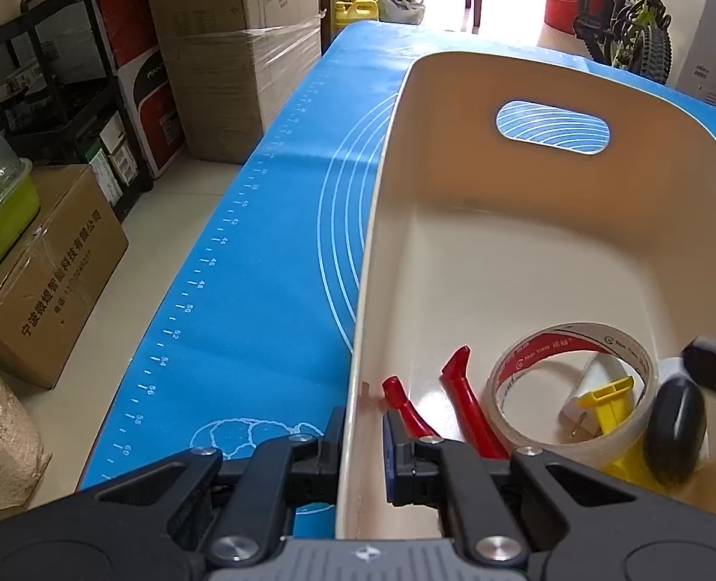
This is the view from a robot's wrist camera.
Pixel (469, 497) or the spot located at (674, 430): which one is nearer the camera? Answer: pixel (469, 497)
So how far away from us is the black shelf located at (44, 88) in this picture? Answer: about 697 mm
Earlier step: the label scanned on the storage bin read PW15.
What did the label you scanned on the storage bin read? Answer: The label on the storage bin read PW15.
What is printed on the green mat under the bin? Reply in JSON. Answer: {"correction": "the mat is blue, not green", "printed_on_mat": "white numbers, ruler marks and curved lines"}
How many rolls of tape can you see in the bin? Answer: There is one roll of tape in the bin.
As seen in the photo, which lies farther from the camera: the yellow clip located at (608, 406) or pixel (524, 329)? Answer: pixel (524, 329)
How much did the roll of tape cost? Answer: I can't tell what the roll of tape cost from a photo.
